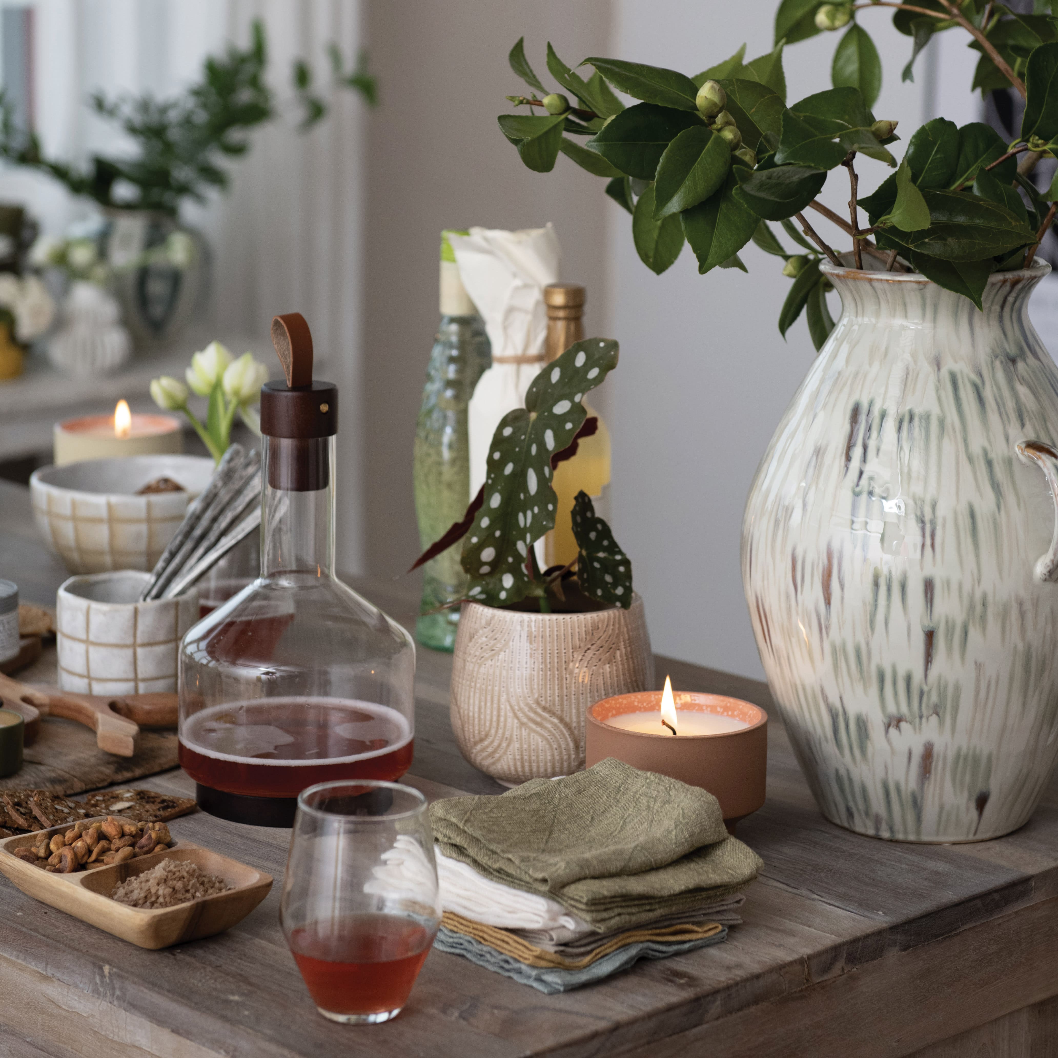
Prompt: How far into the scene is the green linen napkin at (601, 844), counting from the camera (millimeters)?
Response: 1162

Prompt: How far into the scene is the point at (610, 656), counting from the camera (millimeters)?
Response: 1340

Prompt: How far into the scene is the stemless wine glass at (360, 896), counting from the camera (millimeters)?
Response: 1050

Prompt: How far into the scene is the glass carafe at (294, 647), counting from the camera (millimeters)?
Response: 1296

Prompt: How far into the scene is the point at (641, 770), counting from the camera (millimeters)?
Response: 1236

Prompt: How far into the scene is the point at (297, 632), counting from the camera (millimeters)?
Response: 1297

